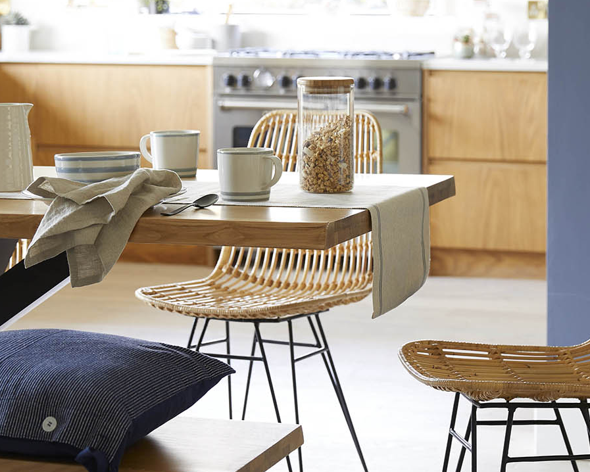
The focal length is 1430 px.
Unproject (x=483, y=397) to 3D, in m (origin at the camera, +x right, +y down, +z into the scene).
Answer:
(0.30, 0.26, 2.29)

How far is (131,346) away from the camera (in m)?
2.07

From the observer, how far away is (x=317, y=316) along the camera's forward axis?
3.23m

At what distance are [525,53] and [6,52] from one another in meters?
2.35

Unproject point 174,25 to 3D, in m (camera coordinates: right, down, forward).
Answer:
(-0.58, -1.01, 6.87)

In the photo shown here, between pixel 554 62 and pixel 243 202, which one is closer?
pixel 243 202

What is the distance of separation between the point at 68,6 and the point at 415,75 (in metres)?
1.91

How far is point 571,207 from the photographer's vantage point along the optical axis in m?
3.60

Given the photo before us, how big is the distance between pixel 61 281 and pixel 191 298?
2.60 ft

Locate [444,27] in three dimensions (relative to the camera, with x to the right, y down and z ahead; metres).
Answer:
(0.69, -0.96, 6.62)

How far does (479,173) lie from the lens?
6011mm

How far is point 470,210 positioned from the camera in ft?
19.8

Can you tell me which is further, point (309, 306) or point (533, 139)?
point (533, 139)

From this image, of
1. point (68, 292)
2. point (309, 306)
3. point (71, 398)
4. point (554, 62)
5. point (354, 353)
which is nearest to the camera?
point (71, 398)

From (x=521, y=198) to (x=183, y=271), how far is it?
4.82 ft

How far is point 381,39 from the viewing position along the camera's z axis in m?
6.68

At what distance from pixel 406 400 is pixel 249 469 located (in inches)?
84.8

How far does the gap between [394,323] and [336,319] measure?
0.74ft

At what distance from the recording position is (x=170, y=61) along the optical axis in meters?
6.25

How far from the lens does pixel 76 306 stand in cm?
544

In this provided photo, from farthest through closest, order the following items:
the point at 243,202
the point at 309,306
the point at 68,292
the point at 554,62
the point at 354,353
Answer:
the point at 68,292 > the point at 354,353 > the point at 554,62 > the point at 309,306 > the point at 243,202

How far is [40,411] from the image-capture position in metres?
1.90
